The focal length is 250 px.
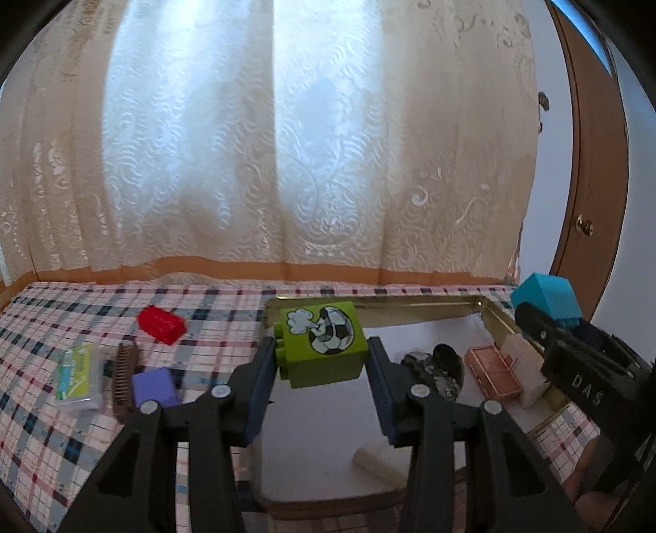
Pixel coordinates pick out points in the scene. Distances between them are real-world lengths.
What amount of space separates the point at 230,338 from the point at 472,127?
0.44 metres

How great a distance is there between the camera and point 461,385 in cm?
17.5

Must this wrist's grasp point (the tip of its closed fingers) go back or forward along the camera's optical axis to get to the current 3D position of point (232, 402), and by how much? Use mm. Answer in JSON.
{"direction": "back", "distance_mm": 59}

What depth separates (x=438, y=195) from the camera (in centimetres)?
33.2

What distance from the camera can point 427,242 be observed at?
14.68 inches

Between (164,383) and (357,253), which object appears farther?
(357,253)

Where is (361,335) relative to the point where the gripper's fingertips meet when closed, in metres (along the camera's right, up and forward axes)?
(0.019, 0.010, -0.017)

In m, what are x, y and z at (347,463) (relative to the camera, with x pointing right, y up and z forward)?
(0.018, -0.129, 0.142)

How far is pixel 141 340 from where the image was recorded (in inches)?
9.18

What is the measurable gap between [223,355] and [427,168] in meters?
0.36

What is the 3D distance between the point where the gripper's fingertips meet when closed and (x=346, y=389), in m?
0.10

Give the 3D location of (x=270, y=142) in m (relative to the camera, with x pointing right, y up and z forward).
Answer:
(-0.062, 0.170, 0.272)

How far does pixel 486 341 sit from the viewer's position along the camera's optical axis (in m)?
0.26

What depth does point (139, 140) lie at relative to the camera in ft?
0.80

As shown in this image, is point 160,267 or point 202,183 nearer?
point 202,183

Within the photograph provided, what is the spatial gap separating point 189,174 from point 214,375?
0.27 metres

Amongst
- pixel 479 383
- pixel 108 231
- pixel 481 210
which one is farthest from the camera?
pixel 481 210

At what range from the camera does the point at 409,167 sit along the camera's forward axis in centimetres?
32.0

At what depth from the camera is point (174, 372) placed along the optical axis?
205mm

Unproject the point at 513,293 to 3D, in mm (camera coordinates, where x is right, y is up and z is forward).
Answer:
(142, -10, 144)

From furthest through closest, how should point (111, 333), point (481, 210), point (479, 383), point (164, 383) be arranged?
point (481, 210) → point (111, 333) → point (479, 383) → point (164, 383)

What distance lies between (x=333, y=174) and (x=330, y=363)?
262 mm

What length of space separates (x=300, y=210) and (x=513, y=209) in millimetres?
387

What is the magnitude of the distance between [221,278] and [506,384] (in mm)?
401

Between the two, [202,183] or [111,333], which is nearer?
[111,333]

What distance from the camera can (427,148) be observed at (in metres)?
0.30

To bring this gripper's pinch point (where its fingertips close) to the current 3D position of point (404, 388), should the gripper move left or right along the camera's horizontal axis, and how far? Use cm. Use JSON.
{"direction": "right", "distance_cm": 2.9}
